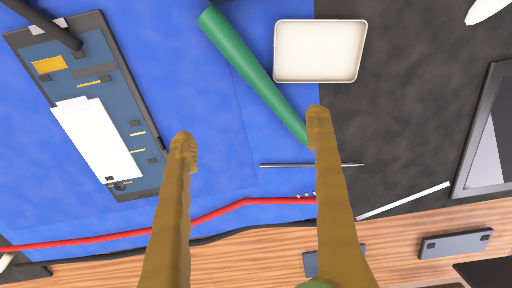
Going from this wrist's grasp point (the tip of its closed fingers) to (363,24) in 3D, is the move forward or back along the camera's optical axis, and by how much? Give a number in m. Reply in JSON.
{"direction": "forward", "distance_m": 0.126}

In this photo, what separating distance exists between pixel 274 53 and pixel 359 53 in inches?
5.40

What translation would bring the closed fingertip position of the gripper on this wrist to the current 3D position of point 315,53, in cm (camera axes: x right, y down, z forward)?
(10.2, -13.5, 14.7)

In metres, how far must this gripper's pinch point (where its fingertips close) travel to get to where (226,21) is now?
0.19

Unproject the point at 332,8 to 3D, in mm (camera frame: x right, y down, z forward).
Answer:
(115, -204, 294)

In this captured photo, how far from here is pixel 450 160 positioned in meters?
0.42

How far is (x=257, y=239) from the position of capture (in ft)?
1.76

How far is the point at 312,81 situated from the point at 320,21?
0.282 feet

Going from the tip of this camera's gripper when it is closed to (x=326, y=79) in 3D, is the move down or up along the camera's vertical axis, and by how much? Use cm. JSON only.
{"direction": "up", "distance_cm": 9.9}

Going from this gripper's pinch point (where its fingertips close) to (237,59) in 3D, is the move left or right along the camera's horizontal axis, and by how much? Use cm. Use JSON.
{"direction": "left", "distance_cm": 2.2}

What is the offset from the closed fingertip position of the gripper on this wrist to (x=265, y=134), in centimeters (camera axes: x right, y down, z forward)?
(2.4, -0.6, 21.1)

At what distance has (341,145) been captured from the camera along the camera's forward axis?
39.9 cm

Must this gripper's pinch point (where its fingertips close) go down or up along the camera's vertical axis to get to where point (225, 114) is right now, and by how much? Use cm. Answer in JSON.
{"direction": "up", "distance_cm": 4.2}

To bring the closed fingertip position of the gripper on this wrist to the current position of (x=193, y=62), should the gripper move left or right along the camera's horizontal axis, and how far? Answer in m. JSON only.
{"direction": "left", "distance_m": 0.097}

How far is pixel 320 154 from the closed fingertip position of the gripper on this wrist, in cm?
8.2

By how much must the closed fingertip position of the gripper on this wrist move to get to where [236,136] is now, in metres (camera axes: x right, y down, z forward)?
(-0.033, -0.003, 0.209)

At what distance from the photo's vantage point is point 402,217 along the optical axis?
1.681 feet

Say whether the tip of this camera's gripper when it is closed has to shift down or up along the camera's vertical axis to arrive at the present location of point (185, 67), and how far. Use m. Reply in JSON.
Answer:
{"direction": "up", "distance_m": 0.114}

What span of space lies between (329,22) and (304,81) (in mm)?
91

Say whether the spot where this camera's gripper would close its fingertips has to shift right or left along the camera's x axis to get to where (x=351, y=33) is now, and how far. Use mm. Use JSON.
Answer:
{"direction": "right", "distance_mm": 155}
